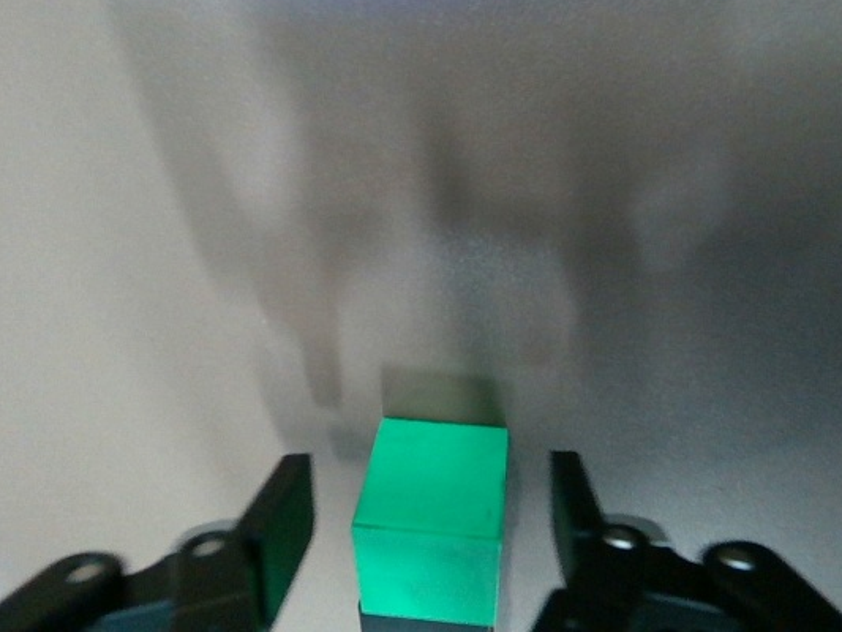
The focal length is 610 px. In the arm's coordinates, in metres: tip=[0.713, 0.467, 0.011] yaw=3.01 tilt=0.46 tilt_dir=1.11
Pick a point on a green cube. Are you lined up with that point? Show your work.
Green cube: at (427, 525)
Where the gripper would land: (431, 477)
Error right in the image ≈ 0.004 m
Error up in the image ≈ 0.013 m, after correcting for the viewing angle (in raw pixels, the point is below the landing spot)
Image right, in the arm's axes = (cos(yaw), sin(yaw)) = (cos(3.01), sin(3.01)) = (-0.991, 0.131)
Image up, in the arm's axes = (-sin(yaw), cos(yaw)) = (-0.131, -0.991)
Move = error right × image right + error up × image up = 0.004 × (-0.991, 0.131) + 0.013 × (-0.131, -0.991) = (-0.006, -0.012) m
Target = tip + move = (0.713, 0.467) + (-0.006, -0.012) = (0.707, 0.455) m
Distance to move = √((-0.006)² + (-0.012)²) = 0.013 m
Lined up (within 0.02 m)? 0.013 < 0.02, so yes
